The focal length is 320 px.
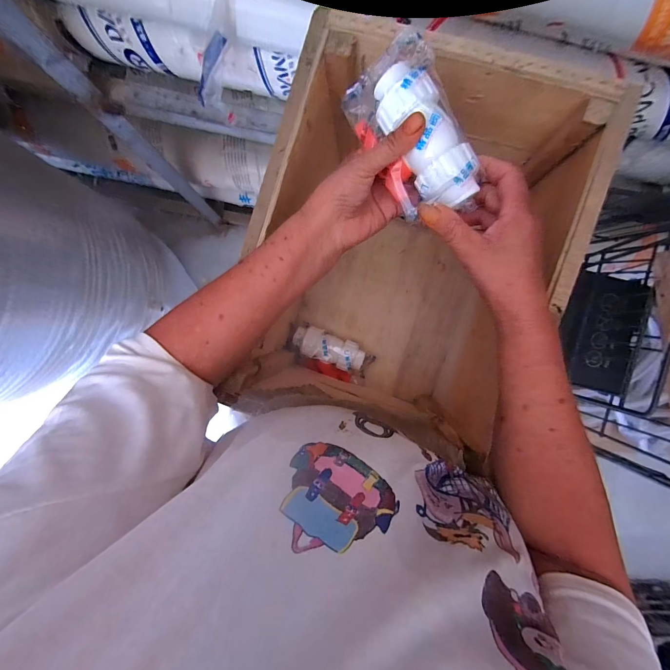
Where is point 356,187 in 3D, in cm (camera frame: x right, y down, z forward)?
(1.8, -12.6, 27.0)

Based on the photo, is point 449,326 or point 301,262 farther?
point 449,326

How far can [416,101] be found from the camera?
250mm

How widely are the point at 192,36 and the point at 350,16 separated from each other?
0.264 metres

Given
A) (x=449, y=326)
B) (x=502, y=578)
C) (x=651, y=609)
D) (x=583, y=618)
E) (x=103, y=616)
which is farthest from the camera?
(x=651, y=609)

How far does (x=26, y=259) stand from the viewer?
1.681ft

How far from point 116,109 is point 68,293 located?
1.113 ft

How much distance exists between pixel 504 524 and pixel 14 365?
75.9cm

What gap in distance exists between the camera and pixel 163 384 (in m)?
0.239

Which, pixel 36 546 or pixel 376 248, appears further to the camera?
pixel 376 248

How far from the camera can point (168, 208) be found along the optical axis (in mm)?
1235

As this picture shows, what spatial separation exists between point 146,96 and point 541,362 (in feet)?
2.282

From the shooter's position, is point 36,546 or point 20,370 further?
point 20,370

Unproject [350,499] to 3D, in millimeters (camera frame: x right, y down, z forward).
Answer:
(9, 98, 187)

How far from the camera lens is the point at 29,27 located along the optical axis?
0.380m

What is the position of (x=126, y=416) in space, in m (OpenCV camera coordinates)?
(-0.135, 0.053, 0.204)

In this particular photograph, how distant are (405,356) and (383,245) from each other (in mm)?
200

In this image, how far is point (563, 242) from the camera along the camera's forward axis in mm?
293

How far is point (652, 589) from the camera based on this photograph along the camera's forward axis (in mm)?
1472

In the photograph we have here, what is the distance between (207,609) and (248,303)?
0.666 ft

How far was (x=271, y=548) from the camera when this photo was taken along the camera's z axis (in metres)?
0.147

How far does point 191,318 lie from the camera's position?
0.879ft

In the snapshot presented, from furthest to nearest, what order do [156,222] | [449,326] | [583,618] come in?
1. [156,222]
2. [449,326]
3. [583,618]
